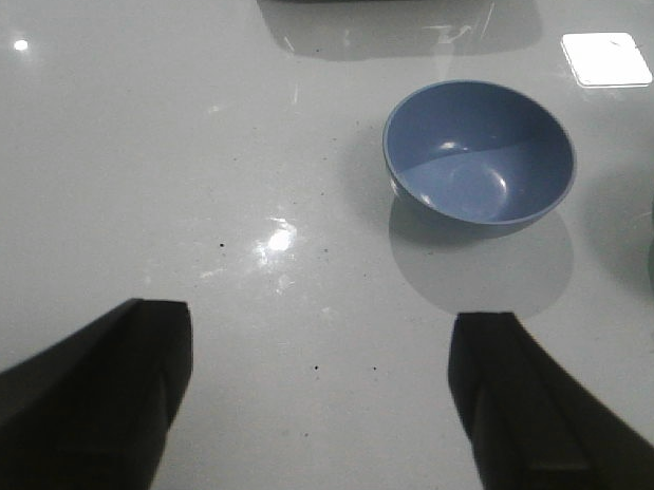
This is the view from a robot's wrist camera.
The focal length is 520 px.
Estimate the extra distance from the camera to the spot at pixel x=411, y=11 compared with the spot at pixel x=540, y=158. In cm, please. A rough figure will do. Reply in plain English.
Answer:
About 14 cm further away.
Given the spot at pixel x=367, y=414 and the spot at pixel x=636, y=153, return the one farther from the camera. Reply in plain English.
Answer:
The spot at pixel x=636, y=153, by depth.
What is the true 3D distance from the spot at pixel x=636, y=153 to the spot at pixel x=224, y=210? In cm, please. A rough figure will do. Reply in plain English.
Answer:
They're about 35 cm apart.
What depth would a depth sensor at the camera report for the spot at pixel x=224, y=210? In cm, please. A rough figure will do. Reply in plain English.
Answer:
The spot at pixel x=224, y=210 sits about 40 cm away.
